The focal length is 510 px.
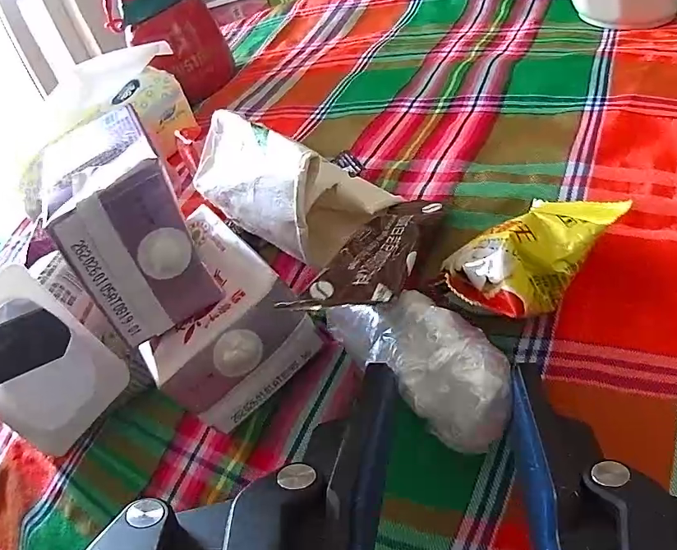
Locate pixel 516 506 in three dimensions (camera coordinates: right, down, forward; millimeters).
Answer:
(43, 60, 115)

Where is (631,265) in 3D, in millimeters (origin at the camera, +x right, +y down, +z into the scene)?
(94, -2, 144)

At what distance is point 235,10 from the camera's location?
4.156ft

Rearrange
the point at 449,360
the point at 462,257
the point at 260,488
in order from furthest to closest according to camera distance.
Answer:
the point at 462,257
the point at 449,360
the point at 260,488

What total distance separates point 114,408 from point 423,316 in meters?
0.140

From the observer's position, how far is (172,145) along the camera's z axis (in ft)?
1.086

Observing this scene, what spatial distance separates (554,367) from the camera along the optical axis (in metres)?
0.135

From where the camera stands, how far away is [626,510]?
2.45 inches

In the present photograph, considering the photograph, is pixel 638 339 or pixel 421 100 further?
pixel 421 100

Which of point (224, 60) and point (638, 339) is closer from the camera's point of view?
point (638, 339)

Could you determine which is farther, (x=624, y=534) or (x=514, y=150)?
(x=514, y=150)

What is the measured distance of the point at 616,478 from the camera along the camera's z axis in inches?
2.75

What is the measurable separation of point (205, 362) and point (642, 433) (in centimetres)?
12.4

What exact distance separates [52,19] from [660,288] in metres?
1.446

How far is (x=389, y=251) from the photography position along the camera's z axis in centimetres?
16.2

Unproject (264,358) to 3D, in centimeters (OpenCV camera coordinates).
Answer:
(-2.3, 2.5, 15.5)

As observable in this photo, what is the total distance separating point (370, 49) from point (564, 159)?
0.195 meters

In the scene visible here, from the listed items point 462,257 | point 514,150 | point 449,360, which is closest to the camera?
point 449,360

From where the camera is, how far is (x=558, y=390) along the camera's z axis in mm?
130

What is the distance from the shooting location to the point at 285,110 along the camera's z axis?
31.5 cm

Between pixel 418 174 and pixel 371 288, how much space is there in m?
0.087

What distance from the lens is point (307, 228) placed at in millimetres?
177

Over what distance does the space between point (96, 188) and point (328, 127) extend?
0.582 ft
